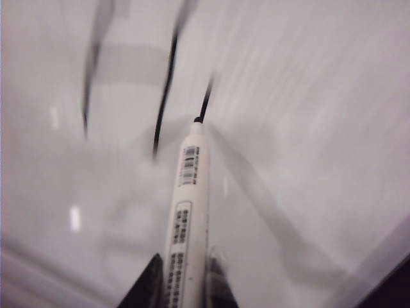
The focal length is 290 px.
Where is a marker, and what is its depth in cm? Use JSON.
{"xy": [187, 212], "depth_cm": 10.7}
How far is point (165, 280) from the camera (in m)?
0.087
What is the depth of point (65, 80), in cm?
18.6
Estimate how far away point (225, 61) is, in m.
0.156
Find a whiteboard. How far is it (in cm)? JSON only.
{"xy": [321, 97], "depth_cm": 15.2}
